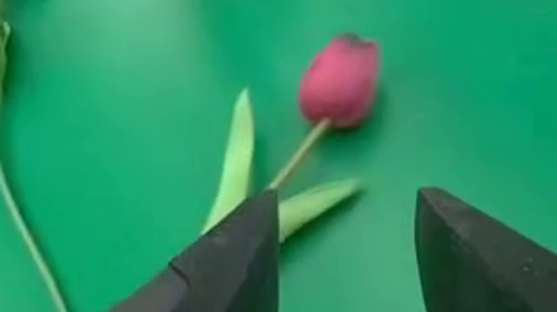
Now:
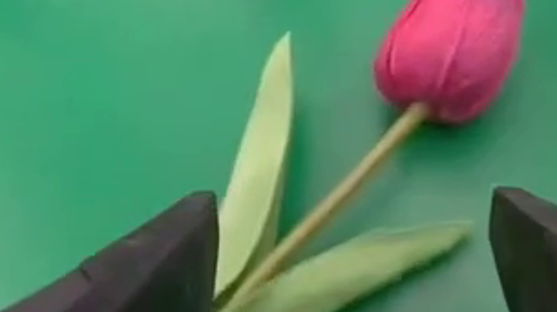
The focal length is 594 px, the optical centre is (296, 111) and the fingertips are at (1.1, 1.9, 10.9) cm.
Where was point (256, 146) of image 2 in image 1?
[234, 154]
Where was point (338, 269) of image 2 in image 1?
[288, 209]
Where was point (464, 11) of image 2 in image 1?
[344, 63]
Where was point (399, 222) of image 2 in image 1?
[322, 187]
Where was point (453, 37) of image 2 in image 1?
[340, 78]
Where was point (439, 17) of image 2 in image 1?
[330, 68]
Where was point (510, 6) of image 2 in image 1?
[370, 58]
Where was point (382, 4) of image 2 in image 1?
[300, 63]
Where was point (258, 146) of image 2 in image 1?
[235, 154]
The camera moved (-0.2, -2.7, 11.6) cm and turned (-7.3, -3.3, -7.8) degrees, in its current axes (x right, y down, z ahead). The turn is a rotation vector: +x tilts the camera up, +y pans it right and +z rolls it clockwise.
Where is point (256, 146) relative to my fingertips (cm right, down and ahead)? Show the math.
Match in image 1: (234, 154)
Lens distortion: small
Corrected for the turn = (234, 154) rotated by (7.3, 3.3, 7.8) degrees = (268, 72)
Parallax in y = 72 - 146 = -74 px
Pixels from centre = 72 - 111 = -39 px
Depth = (focal length × move down - pixels from centre × move ahead) / parallax = (594 × (-2.7) - (-39) × 11.6) / (-74) = (-1603.8 - (-452.4)) / (-74) = -1151.4 / (-74) = 15.6 cm
Right of the camera = (x - centre x) × depth / focal length = (256 - 296) × 15.6 / 594 = -1.1 cm
Down from the camera = (y - centre y) × depth / focal length = (146 - 111) × 15.6 / 594 = 0.9 cm
From the fingertips = (right, down, depth) - fingertips = (-1.1, 0.9, 15.6) - (1.1, 1.9, 10.9) = (-2.2, -1.0, 4.7) cm
Would the fingertips close on that exact spot? no
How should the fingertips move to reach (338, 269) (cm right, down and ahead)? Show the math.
Match in image 1: (288, 209)
Lens distortion: small
Corrected for the turn = (288, 209) rotated by (7.3, 3.3, 7.8) degrees = (314, 133)
Parallax in y = 133 - 269 = -136 px
Pixels from centre = 133 - 111 = 22 px
Depth = (focal length × move down - pixels from centre × move ahead) / parallax = (594 × (-2.7) - 22 × 11.6) / (-136) = (-1603.8 - 255.2) / (-136) = -1859 / (-136) = 13.7 cm
Right of the camera = (x - centre x) × depth / focal length = (338 - 296) × 13.7 / 594 = 1.0 cm
Down from the camera = (y - centre y) × depth / focal length = (269 - 111) × 13.7 / 594 = 3.6 cm
From the fingertips = (right, down, depth) - fingertips = (1.0, 3.6, 13.7) - (1.1, 1.9, 10.9) = (-0.1, 1.7, 2.8) cm
Would the fingertips close on that exact spot? no
